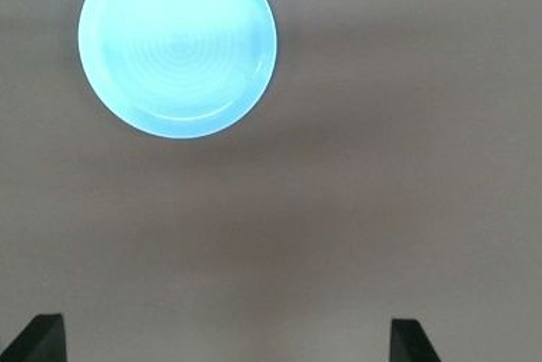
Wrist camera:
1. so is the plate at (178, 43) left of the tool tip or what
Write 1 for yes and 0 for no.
1
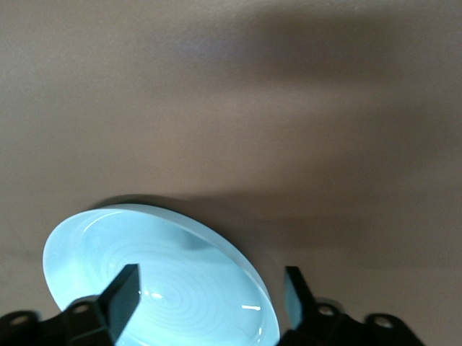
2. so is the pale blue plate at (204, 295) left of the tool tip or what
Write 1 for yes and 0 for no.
1
